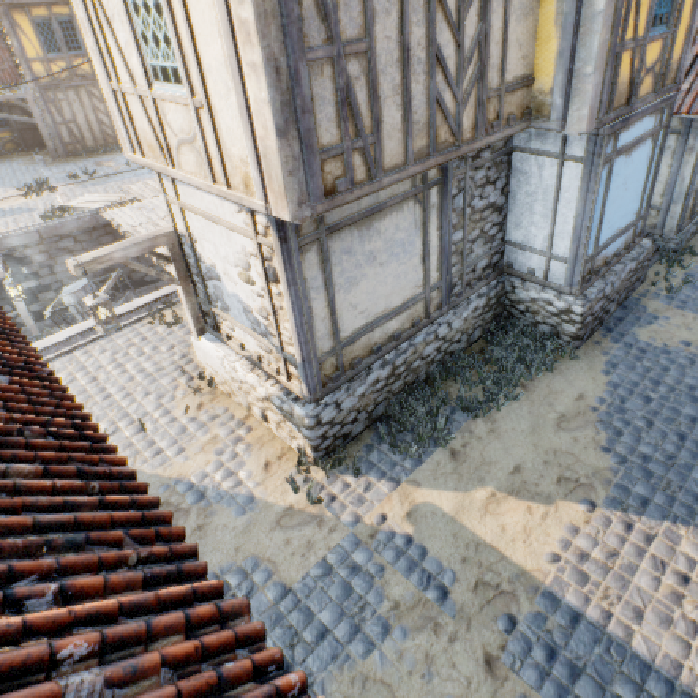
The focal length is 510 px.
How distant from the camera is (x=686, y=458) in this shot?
7.07 metres

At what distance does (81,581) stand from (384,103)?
16.2 ft

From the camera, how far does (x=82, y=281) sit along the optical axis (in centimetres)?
1670

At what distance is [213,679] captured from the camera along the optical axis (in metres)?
2.57

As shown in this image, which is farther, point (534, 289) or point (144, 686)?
point (534, 289)

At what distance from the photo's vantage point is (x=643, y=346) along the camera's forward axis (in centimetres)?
911

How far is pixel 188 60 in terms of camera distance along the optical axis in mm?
5176

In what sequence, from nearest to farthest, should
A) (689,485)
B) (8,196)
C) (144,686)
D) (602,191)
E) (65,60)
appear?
(144,686) → (689,485) → (602,191) → (8,196) → (65,60)

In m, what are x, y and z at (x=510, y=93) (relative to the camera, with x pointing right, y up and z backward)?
(2.31, 3.64, -6.80)

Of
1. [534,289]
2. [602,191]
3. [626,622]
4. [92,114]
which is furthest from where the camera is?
[92,114]

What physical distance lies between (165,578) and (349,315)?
15.2 ft

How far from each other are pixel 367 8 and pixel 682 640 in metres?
7.27

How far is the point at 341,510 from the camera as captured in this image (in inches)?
281

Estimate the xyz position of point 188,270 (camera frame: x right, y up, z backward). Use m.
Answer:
(-2.60, 1.32, -8.53)

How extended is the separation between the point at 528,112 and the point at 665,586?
6.56m

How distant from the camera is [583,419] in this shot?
25.9 feet

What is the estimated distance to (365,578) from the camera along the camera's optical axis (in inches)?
249

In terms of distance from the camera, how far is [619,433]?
758 cm

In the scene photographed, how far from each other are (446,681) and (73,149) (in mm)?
25923

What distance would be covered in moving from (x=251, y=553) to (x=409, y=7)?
22.0 feet

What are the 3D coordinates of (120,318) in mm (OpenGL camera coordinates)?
(-5011, 730, -11725)

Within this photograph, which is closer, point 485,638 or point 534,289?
point 485,638

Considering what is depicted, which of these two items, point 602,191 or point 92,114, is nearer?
point 602,191
